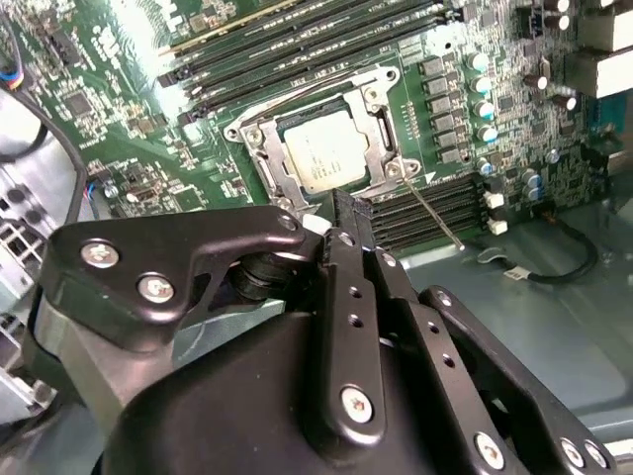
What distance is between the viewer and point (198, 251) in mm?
85

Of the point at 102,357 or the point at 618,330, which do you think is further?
the point at 618,330

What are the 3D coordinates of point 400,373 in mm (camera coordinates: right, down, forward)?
(19, 30, 86)

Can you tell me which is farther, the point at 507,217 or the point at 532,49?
the point at 507,217

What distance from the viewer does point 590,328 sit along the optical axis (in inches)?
7.34

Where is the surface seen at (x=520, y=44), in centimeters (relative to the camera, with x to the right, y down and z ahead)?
(10.8, -10.1, 20.3)

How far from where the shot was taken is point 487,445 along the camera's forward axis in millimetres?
66

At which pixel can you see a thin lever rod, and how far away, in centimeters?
(433, 214), 25.3 centimeters

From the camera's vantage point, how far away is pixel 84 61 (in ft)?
0.675

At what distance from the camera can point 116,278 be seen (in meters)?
0.069

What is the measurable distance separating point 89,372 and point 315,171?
7.06 inches

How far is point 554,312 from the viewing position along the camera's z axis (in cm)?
20.1

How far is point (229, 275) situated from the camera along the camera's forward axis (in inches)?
4.22

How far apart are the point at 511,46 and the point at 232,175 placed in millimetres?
170

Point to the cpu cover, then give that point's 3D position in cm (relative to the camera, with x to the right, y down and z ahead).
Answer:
(378, 128), at (3.5, -6.0, 22.0)

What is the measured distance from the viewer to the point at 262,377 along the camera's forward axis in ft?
0.227

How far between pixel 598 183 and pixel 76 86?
0.312 metres

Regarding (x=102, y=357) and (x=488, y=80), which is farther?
(x=488, y=80)

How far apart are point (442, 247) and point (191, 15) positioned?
0.205 meters
